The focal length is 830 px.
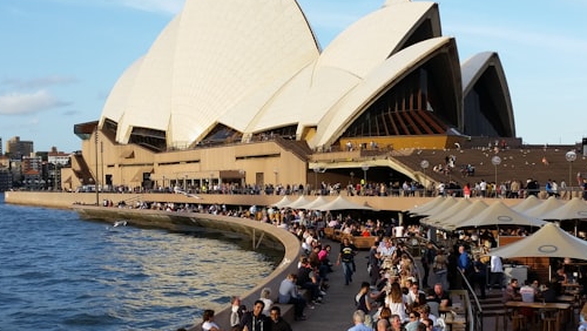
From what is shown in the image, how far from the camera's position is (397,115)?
2124 inches

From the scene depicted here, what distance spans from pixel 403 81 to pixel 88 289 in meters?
31.1

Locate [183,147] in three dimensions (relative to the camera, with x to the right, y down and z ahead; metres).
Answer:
(-9.50, -1.55, 72.99)

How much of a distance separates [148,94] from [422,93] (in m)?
32.5

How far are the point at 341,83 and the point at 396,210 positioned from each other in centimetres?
2227

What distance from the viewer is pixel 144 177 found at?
80636 millimetres

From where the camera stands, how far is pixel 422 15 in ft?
181

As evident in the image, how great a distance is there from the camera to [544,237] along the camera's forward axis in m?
14.4

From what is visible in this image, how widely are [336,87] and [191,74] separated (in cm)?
1672

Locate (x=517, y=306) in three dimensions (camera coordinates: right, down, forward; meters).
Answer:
(3.56, 2.24, 13.00)

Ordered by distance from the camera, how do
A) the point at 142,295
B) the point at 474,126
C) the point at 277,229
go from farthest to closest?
the point at 474,126
the point at 277,229
the point at 142,295

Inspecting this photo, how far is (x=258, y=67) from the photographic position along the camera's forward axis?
6475 cm

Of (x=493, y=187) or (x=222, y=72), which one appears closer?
(x=493, y=187)

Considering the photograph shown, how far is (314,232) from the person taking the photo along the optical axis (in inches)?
1009

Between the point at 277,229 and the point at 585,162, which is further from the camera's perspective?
the point at 585,162

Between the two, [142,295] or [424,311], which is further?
[142,295]

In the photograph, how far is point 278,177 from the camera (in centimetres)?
5439

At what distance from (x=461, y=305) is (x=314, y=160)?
38.3 metres

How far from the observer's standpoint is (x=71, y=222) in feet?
229

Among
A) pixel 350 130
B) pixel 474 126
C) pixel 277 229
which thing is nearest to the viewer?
pixel 277 229

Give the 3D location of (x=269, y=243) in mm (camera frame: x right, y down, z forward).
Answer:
(-1074, 3518, 37419)

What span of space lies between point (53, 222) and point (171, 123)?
42.9ft

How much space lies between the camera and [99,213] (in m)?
70.1
